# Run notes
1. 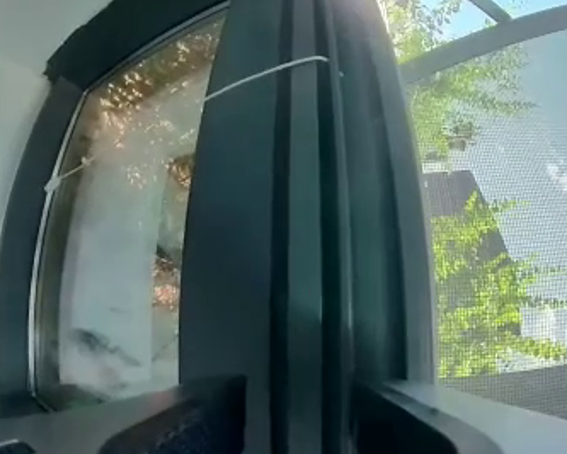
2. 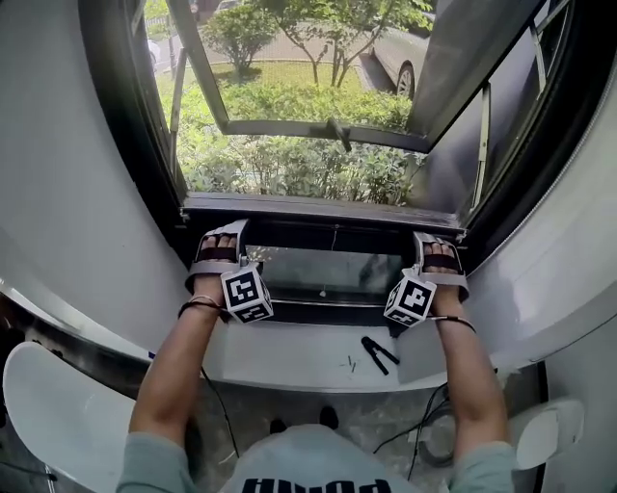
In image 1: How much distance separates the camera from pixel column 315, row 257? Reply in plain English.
Roughly 10.7 cm.
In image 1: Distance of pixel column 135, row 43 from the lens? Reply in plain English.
Depth: 44.3 cm.
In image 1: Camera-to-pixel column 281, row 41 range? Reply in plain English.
Its depth is about 14.5 cm.
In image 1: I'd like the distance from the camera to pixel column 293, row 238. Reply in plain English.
Pixel column 293, row 238 sits about 11.0 cm away.
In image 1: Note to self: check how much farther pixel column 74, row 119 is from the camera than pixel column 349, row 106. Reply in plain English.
39.8 cm, approximately.
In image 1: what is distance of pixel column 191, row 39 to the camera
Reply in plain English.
41.2 cm.
